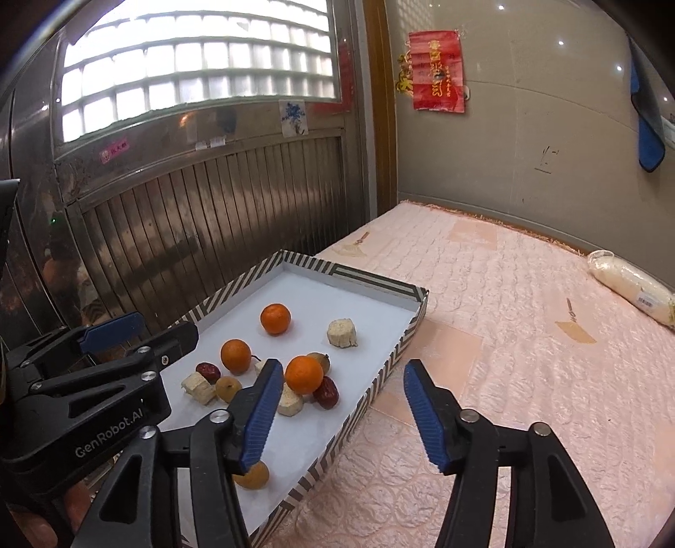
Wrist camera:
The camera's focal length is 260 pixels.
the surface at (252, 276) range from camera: 33.8 cm
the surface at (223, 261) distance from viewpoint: 44.1 cm
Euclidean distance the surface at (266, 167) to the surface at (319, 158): 16.3 cm
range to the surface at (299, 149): 49.3 cm
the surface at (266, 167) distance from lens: 44.4 cm
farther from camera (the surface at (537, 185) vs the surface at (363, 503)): The surface at (537, 185)
